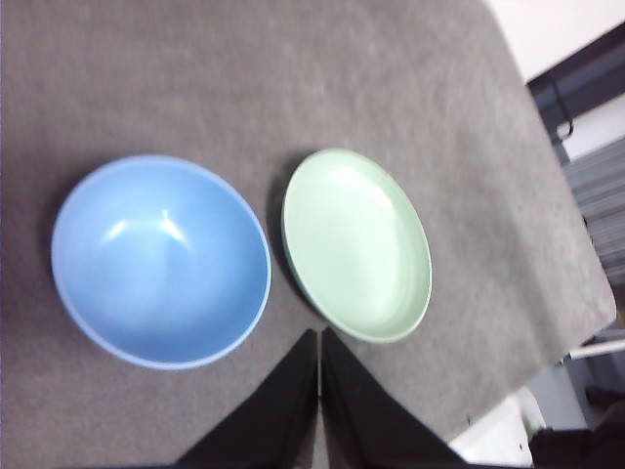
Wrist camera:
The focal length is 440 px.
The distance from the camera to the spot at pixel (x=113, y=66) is 35.8 cm.
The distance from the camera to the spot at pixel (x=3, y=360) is 25.0 cm.
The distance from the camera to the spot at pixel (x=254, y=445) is 7.1 cm.
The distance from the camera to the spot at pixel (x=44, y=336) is 26.8 cm.
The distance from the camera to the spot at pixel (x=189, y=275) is 33.2 cm.
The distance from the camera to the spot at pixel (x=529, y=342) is 63.2 cm.
